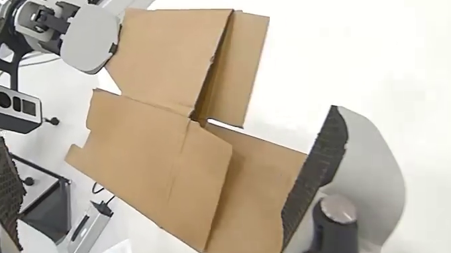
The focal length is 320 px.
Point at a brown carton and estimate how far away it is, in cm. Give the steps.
Location: (214, 185)
Edges: (166, 229), (255, 15)
Size in the image = sqrt((255 - 166)^2 + (229 - 15)^2) = 232 px
Actual size: about 15.1 cm
Depth = focal length * actual size / size in the image = 320 * 15.1 / 232 = 20.8 cm
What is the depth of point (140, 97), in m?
0.24
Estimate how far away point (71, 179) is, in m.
1.86
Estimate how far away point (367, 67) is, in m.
0.34
